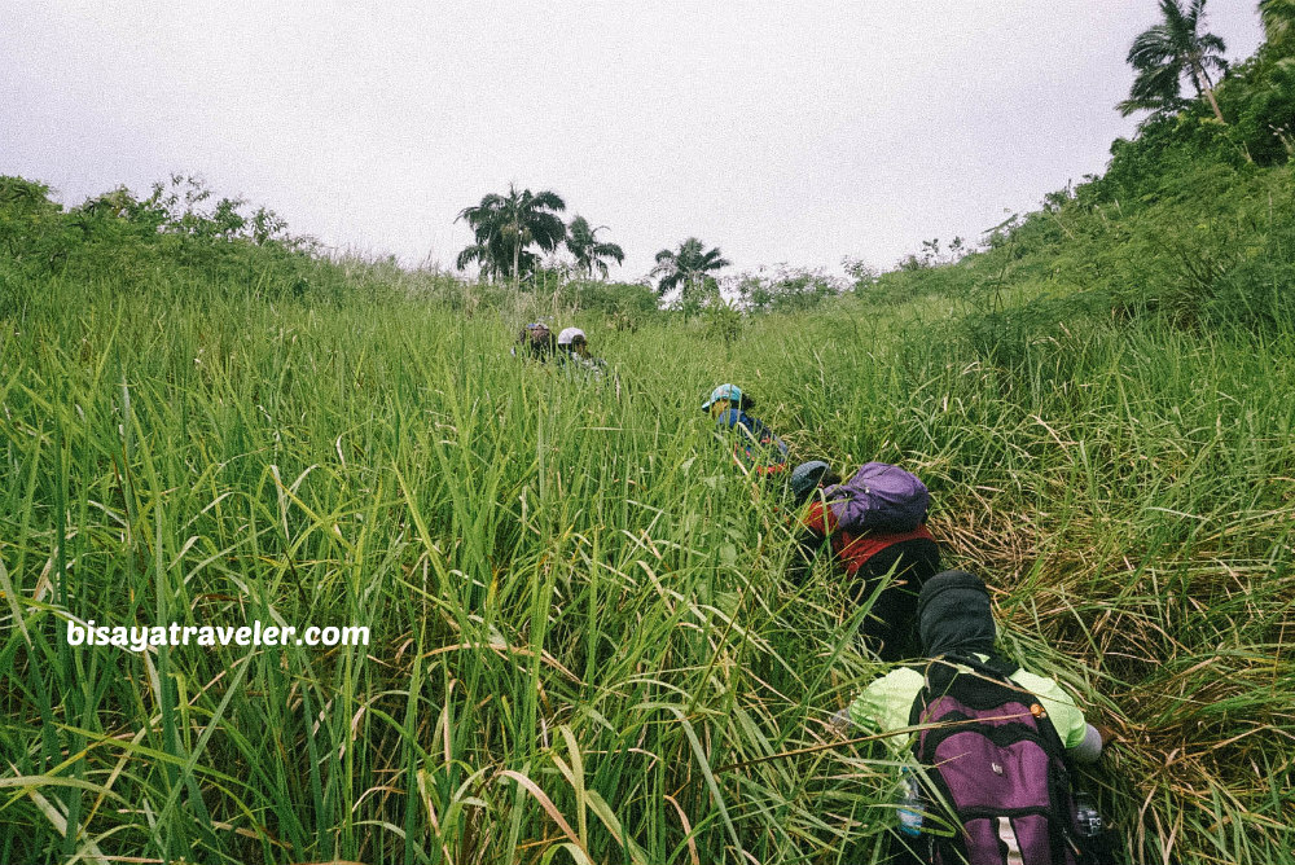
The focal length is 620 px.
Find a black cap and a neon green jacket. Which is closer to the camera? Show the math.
Black cap: pixel (955, 615), depth ≈ 155.0 cm
Neon green jacket: pixel (909, 681), depth ≈ 136.7 cm
Compare the depths: 136.7 < 155.0
Answer: neon green jacket
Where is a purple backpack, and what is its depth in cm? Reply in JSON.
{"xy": [879, 500], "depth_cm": 183.4}
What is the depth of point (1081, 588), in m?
1.718
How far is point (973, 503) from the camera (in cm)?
218.9
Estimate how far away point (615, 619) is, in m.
1.147
